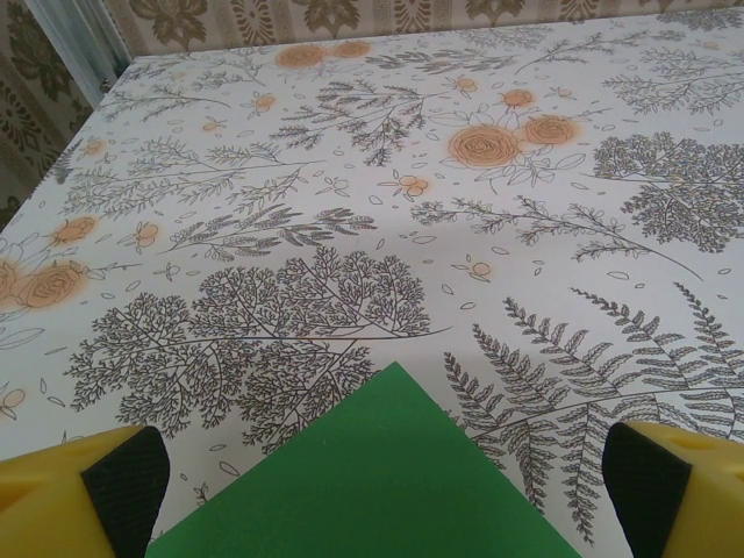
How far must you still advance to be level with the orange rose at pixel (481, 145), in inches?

8.0in.

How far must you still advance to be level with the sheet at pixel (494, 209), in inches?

6.0in.

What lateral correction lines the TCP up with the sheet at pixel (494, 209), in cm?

5.8cm right.

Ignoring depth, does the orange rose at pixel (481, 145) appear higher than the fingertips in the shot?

Yes.

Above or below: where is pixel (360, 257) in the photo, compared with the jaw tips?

Above.

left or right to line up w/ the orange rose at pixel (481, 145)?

Right.

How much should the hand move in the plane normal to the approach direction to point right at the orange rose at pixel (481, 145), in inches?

2.3in right / 1.1in up.

